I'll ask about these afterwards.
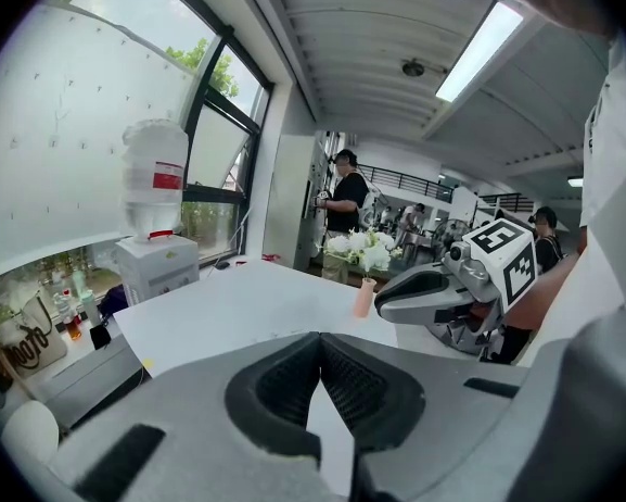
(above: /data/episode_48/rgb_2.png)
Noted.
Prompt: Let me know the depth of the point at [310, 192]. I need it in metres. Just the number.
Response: 1.9

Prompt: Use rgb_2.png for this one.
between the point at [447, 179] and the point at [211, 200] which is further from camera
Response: point at [447, 179]

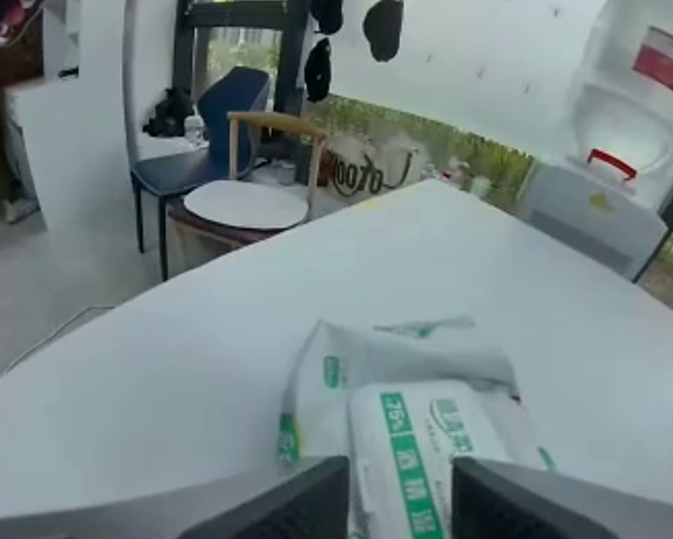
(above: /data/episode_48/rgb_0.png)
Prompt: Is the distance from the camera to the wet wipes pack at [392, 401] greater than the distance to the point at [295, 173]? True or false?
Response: false

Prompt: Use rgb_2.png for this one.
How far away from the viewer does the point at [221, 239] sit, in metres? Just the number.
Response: 1.9

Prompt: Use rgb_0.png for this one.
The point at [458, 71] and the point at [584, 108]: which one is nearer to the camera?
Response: point at [584, 108]

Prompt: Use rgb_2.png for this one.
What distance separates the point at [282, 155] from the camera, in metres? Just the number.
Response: 1.7

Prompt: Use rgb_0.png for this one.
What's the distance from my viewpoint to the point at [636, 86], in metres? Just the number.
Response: 0.4

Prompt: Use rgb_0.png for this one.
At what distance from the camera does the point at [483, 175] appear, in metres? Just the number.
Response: 1.2

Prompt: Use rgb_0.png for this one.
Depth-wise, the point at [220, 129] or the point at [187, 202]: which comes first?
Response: point at [187, 202]

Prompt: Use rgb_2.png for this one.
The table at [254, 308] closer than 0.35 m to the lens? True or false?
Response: false

